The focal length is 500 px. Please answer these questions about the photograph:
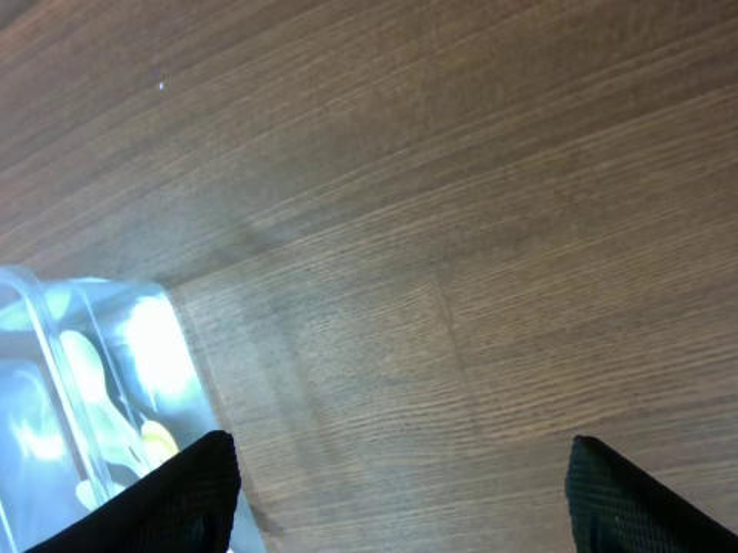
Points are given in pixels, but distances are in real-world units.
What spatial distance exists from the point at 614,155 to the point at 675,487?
16.8cm

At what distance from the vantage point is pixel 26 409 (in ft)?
1.283

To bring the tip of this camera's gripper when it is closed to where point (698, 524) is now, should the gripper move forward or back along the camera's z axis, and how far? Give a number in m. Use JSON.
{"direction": "back", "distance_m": 0.036}

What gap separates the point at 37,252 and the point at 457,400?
1.063 ft

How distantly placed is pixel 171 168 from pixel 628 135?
275 mm

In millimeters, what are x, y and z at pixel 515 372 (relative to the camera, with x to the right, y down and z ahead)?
(79, 51, 262)

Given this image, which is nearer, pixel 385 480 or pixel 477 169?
pixel 477 169

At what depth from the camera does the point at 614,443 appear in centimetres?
24.6

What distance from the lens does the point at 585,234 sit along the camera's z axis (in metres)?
0.246

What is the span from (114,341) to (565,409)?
29.6 centimetres

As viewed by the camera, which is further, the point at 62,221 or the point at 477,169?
the point at 62,221

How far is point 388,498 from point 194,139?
0.254m

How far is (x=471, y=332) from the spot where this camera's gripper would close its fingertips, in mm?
182

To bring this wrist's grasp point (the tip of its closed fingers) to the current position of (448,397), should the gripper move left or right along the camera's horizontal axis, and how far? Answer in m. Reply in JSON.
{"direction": "right", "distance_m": 0.038}

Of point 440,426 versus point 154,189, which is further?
point 154,189

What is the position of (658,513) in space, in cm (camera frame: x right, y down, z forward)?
(3.7, 3.1, 6.2)

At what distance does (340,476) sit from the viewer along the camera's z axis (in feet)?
0.993

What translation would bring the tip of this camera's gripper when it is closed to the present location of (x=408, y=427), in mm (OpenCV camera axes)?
(17, 52, 191)

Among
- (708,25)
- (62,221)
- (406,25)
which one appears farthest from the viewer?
(62,221)

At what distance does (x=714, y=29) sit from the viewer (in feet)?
0.726

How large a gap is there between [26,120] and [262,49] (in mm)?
200

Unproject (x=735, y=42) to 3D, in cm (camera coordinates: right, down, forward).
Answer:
(17.1, -10.9, 21.8)

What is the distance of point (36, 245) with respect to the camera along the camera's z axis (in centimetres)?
38.2

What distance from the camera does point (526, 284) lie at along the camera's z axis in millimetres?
258

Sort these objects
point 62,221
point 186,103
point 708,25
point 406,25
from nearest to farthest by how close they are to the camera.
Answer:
point 708,25, point 406,25, point 186,103, point 62,221

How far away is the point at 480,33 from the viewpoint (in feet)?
0.853

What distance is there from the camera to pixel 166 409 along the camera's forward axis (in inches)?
13.53
